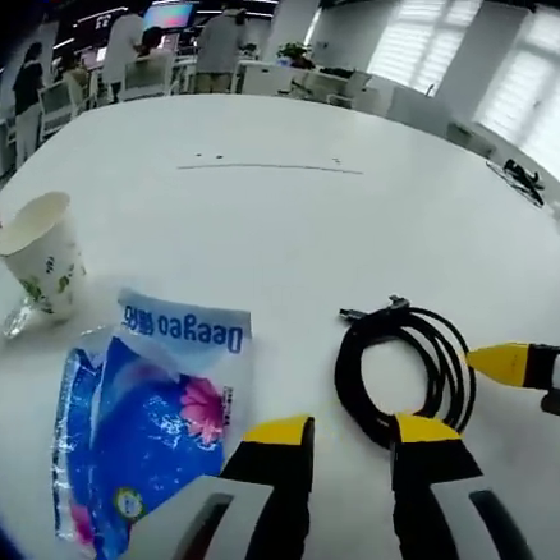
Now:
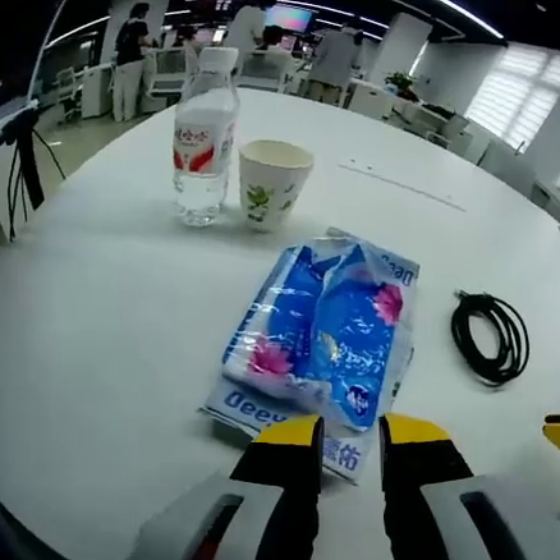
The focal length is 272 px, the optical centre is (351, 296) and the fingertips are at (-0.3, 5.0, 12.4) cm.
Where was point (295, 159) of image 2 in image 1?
[45, 220]
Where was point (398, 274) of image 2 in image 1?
[218, 337]
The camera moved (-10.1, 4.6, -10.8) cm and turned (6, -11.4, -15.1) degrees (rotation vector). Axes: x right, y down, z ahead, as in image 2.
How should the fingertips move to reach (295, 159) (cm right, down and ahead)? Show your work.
Match in image 1: (45, 220)
Lens distortion: too large to triangulate
Depth ~ 24.6 cm
Right of the camera ~ -5.7 cm
Down from the camera ~ -14.0 cm
Offset = (right, down, depth) - fingertips = (-5.7, -14.0, 24.6) - (-0.3, 5.0, 12.4) = (-5.4, -19.0, 12.2) cm
Between the fingers? no
